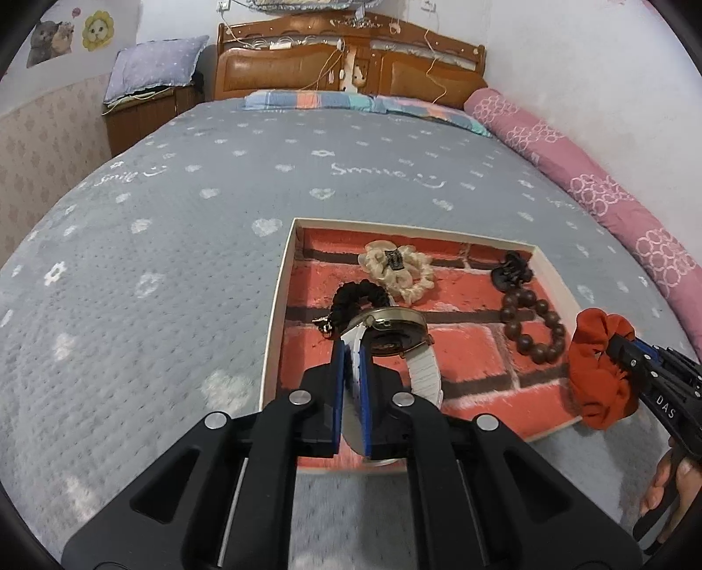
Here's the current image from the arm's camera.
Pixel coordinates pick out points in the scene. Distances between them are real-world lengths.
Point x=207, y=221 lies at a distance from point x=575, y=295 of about 540 mm.
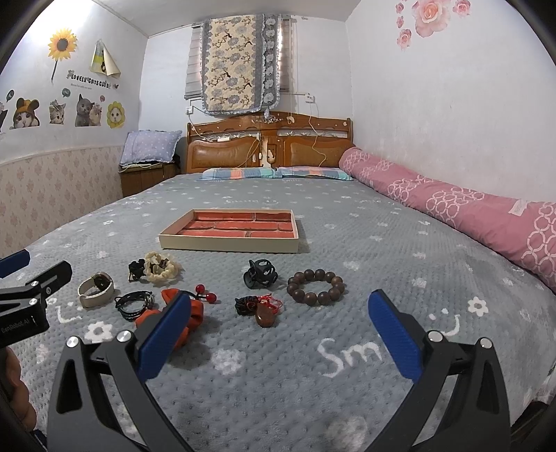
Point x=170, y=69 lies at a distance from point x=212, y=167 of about 1467 mm.
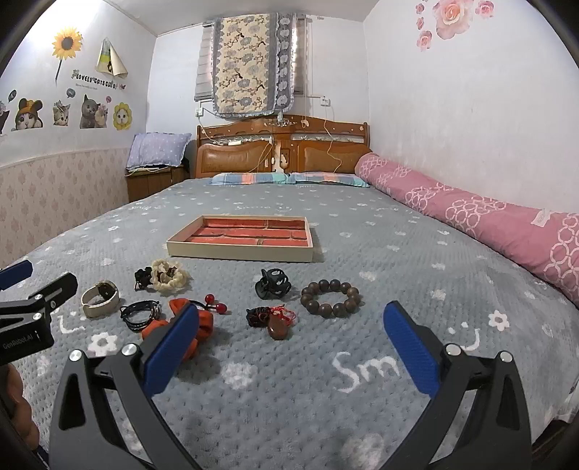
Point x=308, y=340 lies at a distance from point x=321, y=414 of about 105 mm.
